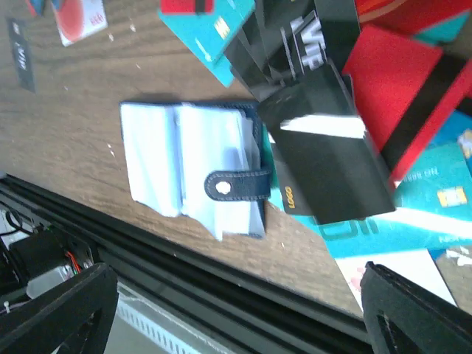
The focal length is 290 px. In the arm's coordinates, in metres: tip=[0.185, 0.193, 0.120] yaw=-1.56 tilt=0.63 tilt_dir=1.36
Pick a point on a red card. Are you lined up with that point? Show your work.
Red card: pixel (408, 85)
Going straight down, the gripper lands at: (331, 196)
Gap right in the picture ≈ 0.030 m
Gap up in the picture ≈ 0.062 m
Picture right, in the arm's axes = (cos(yaw), sin(yaw)) = (cos(-1.56), sin(-1.56)) = (0.011, -1.000)
Picture up, in the arm's axes = (-sin(yaw), cos(yaw)) = (1.000, 0.011)
Move = gap right · picture right + gap up · picture up = 0.030 · (0.011, -1.000) + 0.062 · (1.000, 0.011) = (0.062, -0.029) m
Target = tip + move = (0.185, 0.193) + (0.062, -0.029) = (0.247, 0.164) m
Distance to move = √(0.062² + (-0.029)²) = 0.068 m
Lined up (within 0.02 m)? 0.068 ≥ 0.02, so no
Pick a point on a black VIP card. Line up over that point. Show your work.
Black VIP card: pixel (20, 48)
Going straight down, the gripper lands at: (331, 196)
Gap right in the picture ≈ -0.413 m
Gap up in the picture ≈ 0.110 m
Picture right, in the arm's axes = (cos(yaw), sin(yaw)) = (cos(-1.56), sin(-1.56)) = (0.011, -1.000)
Picture up, in the arm's axes = (-sin(yaw), cos(yaw)) = (1.000, 0.011)
Move = gap right · picture right + gap up · picture up = -0.413 · (0.011, -1.000) + 0.110 · (1.000, 0.011) = (0.105, 0.414) m
Target = tip + move = (0.185, 0.193) + (0.105, 0.414) = (0.290, 0.607) m
Distance to move = √(0.105² + 0.414²) = 0.427 m
Already lined up (within 0.02 m)? 0.427 ≥ 0.02, so no
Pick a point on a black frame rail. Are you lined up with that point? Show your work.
Black frame rail: pixel (245, 311)
Going straight down, the gripper lands at: (331, 196)
Gap right in the picture ≈ -0.071 m
Gap up in the picture ≈ -0.134 m
Picture right, in the arm's axes = (cos(yaw), sin(yaw)) = (cos(-1.56), sin(-1.56)) = (0.011, -1.000)
Picture up, in the arm's axes = (-sin(yaw), cos(yaw)) = (1.000, 0.011)
Move = gap right · picture right + gap up · picture up = -0.071 · (0.011, -1.000) + (-0.134) · (1.000, 0.011) = (-0.135, 0.070) m
Target = tip + move = (0.185, 0.193) + (-0.135, 0.070) = (0.050, 0.263) m
Distance to move = √((-0.135)² + 0.070²) = 0.152 m
Lined up (within 0.02 m)? 0.152 ≥ 0.02, so no
